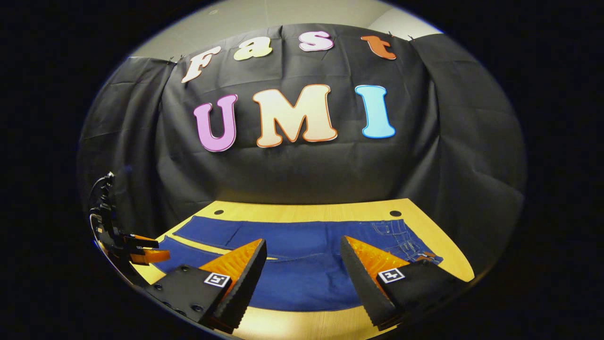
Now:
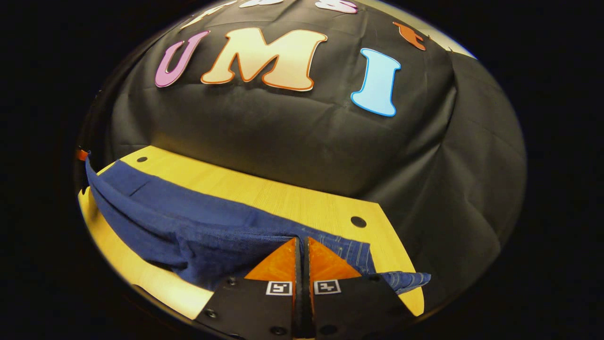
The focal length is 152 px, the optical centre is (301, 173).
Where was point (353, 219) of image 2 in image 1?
[391, 213]
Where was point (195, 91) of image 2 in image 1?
[254, 153]
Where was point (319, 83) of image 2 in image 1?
[340, 130]
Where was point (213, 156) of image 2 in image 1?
[283, 196]
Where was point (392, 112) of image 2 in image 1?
[393, 132]
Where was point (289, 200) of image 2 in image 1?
[347, 212]
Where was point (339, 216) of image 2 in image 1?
[382, 213]
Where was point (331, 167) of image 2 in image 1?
[366, 183]
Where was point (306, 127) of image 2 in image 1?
[342, 162]
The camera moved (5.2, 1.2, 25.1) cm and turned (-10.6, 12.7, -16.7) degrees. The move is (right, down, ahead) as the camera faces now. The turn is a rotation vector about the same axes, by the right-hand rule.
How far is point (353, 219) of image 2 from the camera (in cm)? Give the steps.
In image 1: (391, 213)
Lens distortion: too large to triangulate
Depth ~ 44.5 cm
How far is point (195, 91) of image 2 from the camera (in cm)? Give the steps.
In image 1: (254, 153)
Lens distortion: too large to triangulate
Depth ~ 35.7 cm
